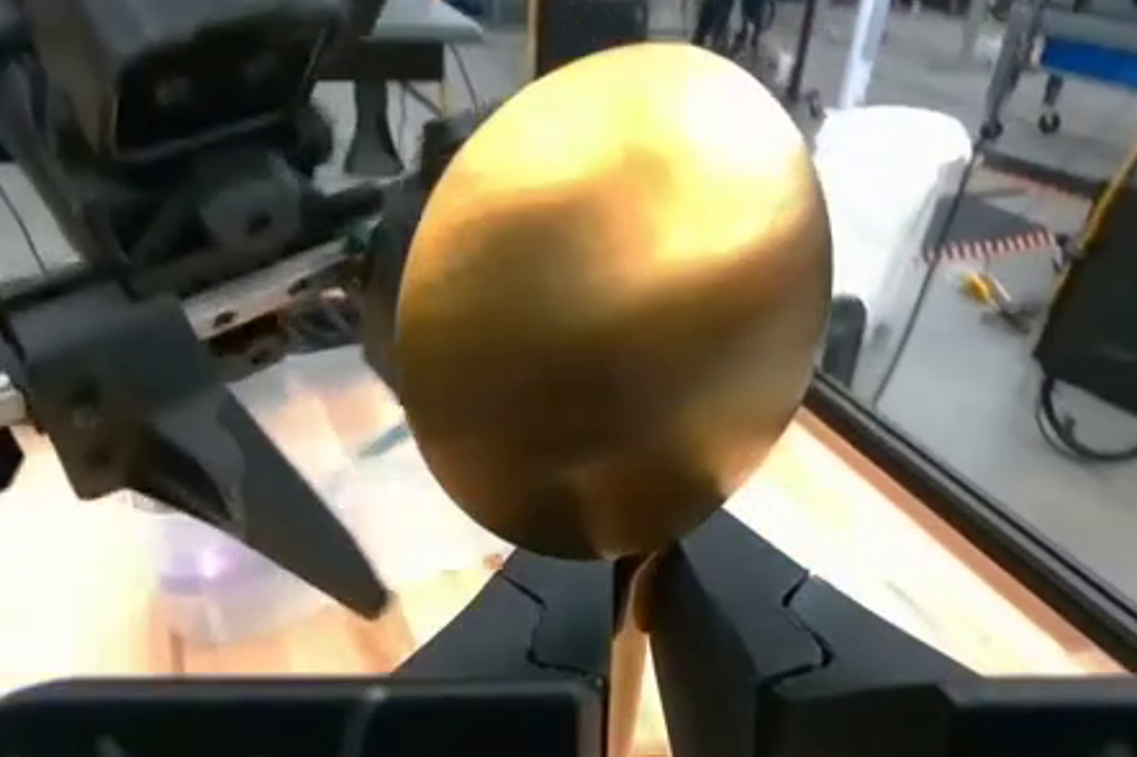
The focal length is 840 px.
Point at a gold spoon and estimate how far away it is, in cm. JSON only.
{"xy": [617, 301], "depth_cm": 6.8}
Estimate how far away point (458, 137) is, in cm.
21.1
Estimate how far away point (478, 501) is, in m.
0.08
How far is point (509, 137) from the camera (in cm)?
7.0
